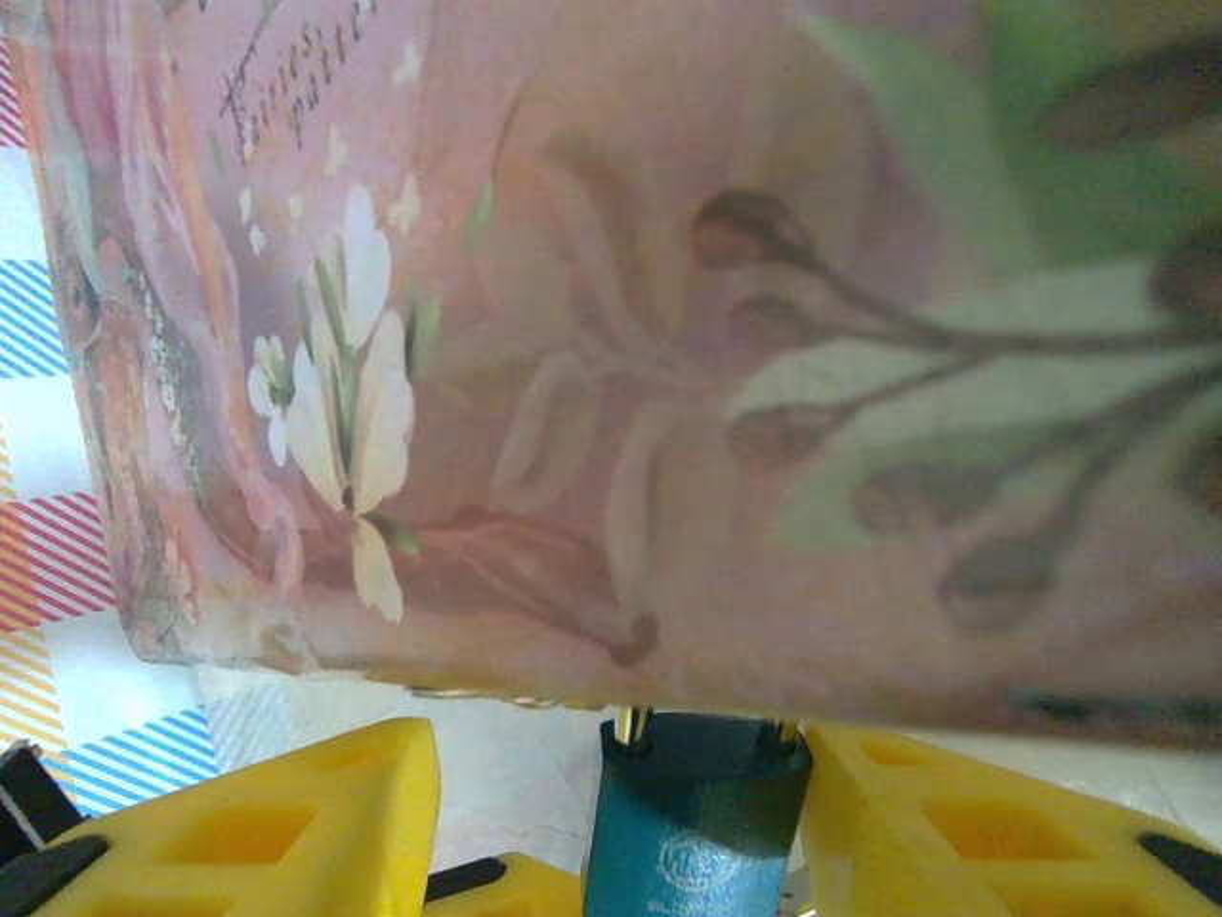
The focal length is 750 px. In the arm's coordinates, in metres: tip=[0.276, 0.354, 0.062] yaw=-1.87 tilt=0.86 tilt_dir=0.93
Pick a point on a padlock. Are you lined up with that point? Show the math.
Padlock: pixel (701, 793)
Going straight down, the gripper lands at: (614, 744)
Offset right in the image ≈ 0.019 m
Offset up in the image ≈ 0.005 m (as if seen from straight overhead; perspective puts the point's pixel below the landing spot)
Image right, in the arm's axes = (cos(yaw), sin(yaw)) = (cos(-1.87), sin(-1.87)) = (-0.295, -0.956)
Image up, in the arm's axes = (-sin(yaw), cos(yaw)) = (0.956, -0.295)
Move = offset right * image right + offset up * image up = 0.019 * (-0.295, -0.956) + 0.005 * (0.956, -0.295) = (-0.001, -0.020) m
Goal = tip + move = (0.276, 0.354) + (-0.001, -0.020) = (0.275, 0.334) m
Length of the move = sqrt((-0.001)^2 + (-0.020)^2) = 0.02002 m
Lined up (within 0.02 m)? 0.02002 >= 0.02, so no
